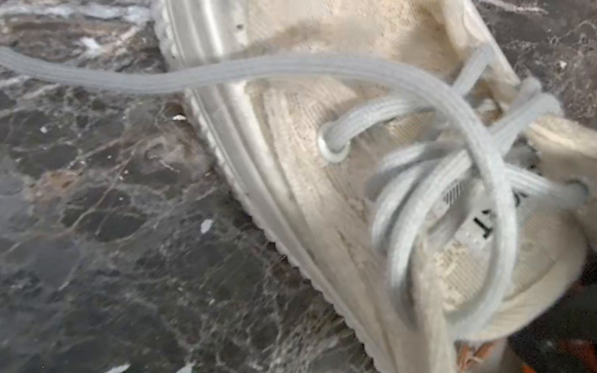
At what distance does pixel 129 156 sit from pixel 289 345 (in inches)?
2.88

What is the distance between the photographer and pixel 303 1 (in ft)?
0.450

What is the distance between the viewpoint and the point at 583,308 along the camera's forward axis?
0.104m

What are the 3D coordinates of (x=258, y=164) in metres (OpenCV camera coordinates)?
(-0.009, -0.006, 0.127)

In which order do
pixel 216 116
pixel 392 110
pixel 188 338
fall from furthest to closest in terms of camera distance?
pixel 188 338 → pixel 216 116 → pixel 392 110

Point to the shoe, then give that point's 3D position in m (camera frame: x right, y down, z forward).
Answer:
(342, 30), at (0.013, -0.043, 0.139)

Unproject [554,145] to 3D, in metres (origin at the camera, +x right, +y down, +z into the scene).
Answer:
(0.066, -0.009, 0.112)

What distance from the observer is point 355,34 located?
0.139 metres

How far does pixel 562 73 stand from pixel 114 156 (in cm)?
18.3

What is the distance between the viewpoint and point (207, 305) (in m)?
0.161

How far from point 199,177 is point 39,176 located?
0.041m

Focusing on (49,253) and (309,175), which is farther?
(49,253)

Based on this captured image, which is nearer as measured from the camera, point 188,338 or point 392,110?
point 392,110

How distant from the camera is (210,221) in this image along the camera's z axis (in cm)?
16.5

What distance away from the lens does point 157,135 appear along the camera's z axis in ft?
0.552

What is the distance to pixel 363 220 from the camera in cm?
11.9

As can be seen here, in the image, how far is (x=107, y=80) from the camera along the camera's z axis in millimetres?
167
